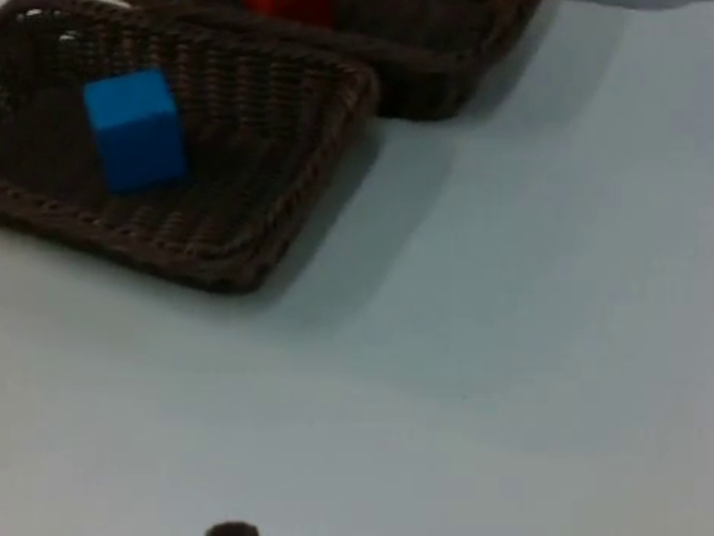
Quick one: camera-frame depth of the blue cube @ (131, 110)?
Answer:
around 560 millimeters
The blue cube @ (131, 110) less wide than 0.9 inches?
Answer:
nope
